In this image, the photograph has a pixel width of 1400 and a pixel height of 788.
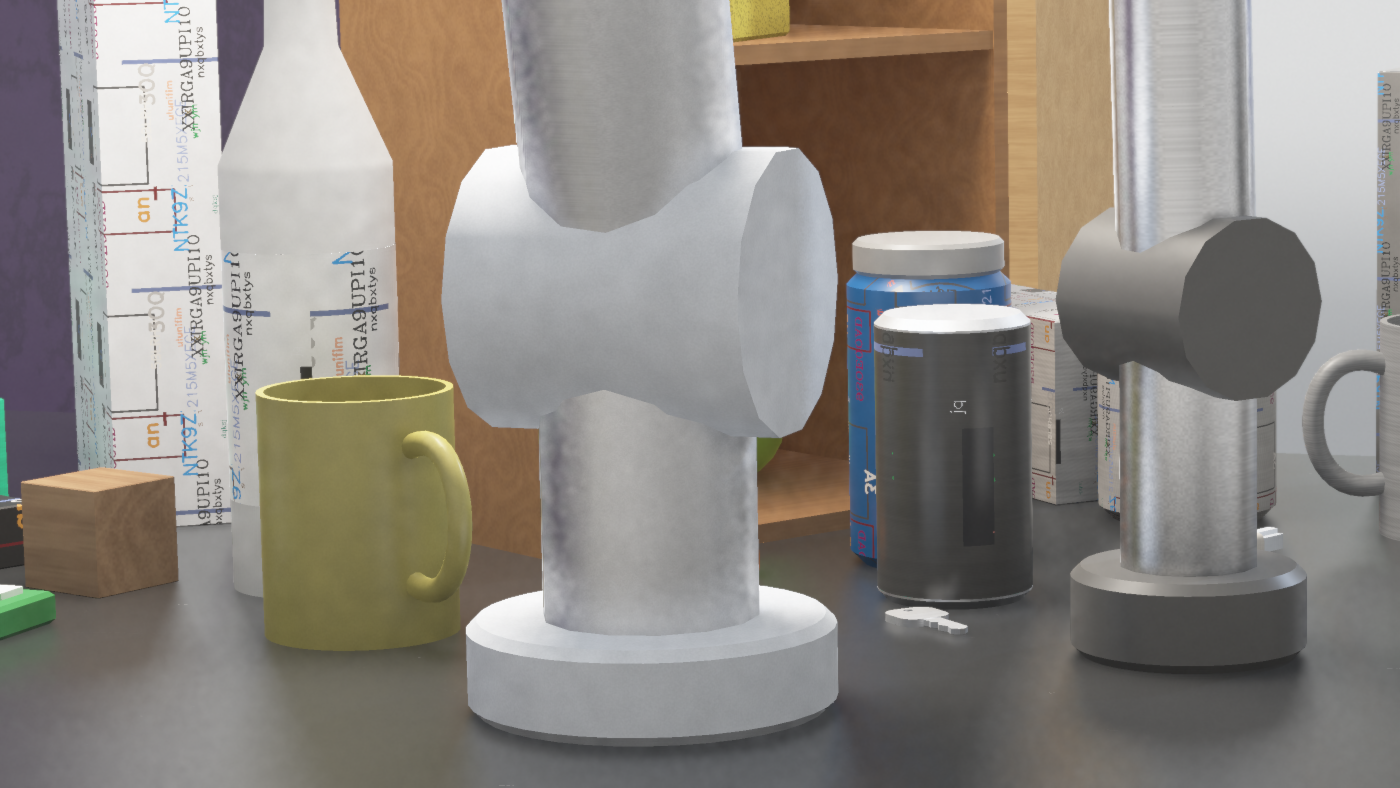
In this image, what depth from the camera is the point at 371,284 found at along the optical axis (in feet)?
5.265

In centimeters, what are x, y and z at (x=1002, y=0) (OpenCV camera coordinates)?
(14.5, -18.8, 178.2)

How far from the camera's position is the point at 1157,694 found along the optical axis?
54.82 inches

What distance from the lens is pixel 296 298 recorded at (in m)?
1.592

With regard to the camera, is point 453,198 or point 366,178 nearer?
point 366,178

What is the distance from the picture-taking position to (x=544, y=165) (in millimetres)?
1328

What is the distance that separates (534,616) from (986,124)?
499mm

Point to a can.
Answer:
[953,455]

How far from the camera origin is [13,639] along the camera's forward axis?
1539mm

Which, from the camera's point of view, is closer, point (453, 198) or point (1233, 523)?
point (1233, 523)

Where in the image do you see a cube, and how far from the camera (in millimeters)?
(99, 532), 1619 millimeters

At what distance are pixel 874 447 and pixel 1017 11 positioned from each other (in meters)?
1.406

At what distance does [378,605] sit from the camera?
4.923 feet

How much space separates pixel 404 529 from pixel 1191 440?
319mm

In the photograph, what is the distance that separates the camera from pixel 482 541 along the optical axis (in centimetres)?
173.0

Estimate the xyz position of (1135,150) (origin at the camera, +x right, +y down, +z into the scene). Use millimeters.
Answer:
(166, -93, 1422)

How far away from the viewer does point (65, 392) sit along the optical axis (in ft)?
19.152

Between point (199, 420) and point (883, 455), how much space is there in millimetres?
391

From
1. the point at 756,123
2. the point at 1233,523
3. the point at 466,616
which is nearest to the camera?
the point at 1233,523
